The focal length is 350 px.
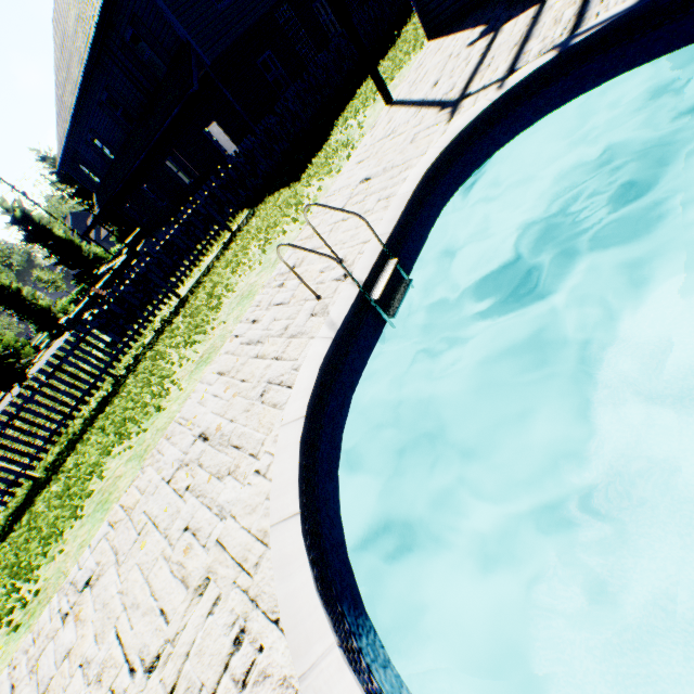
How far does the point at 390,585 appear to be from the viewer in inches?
130

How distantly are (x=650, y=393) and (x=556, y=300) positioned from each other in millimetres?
1905

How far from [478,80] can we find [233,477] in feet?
23.1

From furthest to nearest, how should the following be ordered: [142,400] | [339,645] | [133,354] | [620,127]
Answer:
[133,354], [142,400], [620,127], [339,645]

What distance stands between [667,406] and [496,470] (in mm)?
1986

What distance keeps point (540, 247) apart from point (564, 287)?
1.15 meters

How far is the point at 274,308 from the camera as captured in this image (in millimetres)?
5418

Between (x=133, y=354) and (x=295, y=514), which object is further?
(x=133, y=354)

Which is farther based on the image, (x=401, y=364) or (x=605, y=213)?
(x=605, y=213)

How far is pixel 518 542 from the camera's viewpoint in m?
3.94

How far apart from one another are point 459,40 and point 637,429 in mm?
8762

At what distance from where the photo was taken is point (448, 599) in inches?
159

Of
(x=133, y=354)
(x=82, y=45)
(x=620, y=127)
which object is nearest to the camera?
(x=620, y=127)

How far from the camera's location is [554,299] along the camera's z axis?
5.46 m

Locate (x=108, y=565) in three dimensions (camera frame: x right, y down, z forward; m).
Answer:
(-2.78, 2.55, 4.05)

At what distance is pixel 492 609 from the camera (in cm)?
373

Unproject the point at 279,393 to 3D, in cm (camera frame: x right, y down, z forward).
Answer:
(-78, 53, 399)

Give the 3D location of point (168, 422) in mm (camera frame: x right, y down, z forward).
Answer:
(-2825, 1194, 5496)

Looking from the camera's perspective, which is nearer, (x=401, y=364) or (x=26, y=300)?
(x=401, y=364)

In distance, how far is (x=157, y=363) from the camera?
7.40 metres

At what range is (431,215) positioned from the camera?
5.23m

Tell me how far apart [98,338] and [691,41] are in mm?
11654

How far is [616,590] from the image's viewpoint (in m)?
3.28
